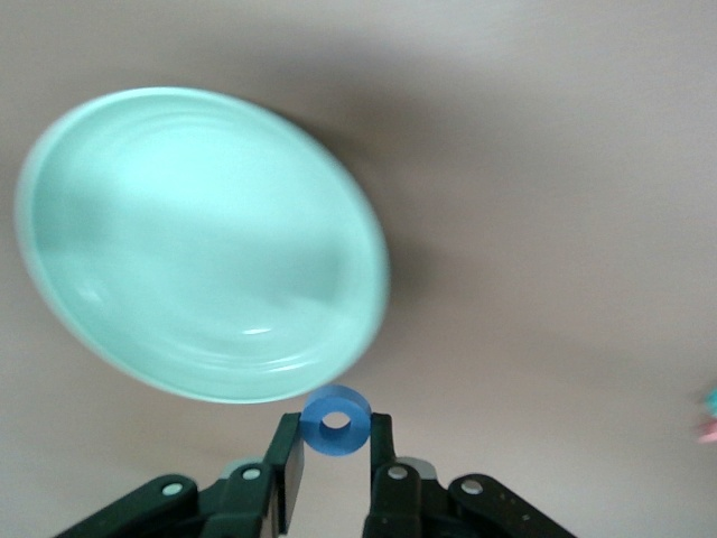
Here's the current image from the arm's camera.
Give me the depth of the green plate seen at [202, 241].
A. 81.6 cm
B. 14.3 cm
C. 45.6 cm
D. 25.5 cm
D.
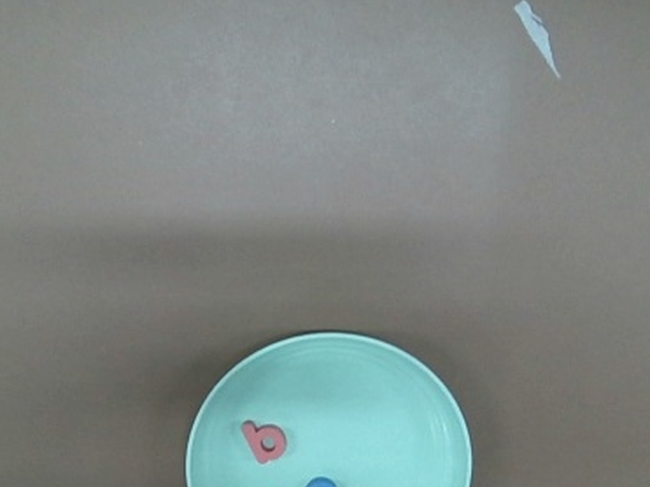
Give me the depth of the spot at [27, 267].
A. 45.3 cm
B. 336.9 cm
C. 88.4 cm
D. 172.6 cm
A.
